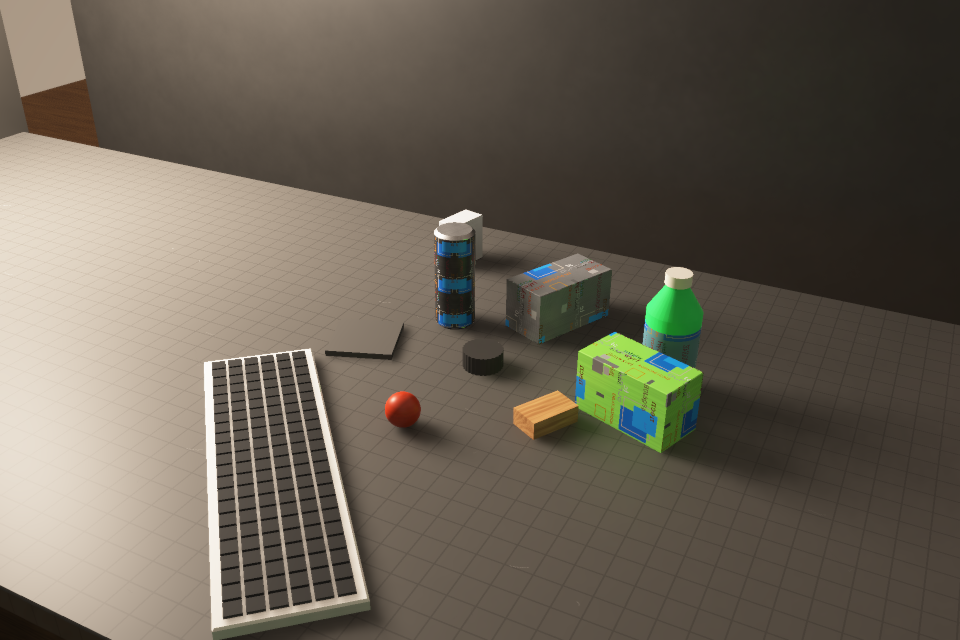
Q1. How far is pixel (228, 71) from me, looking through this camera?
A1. roughly 74.3 in

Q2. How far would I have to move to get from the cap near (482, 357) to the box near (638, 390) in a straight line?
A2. roughly 8.4 in

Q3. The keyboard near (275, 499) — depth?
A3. roughly 35.2 in

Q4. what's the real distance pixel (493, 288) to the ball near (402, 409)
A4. roughly 14.5 in

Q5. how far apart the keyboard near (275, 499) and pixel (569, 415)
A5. roughly 13.1 in

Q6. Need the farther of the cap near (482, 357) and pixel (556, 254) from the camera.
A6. pixel (556, 254)

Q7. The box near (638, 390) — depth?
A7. roughly 38.7 in

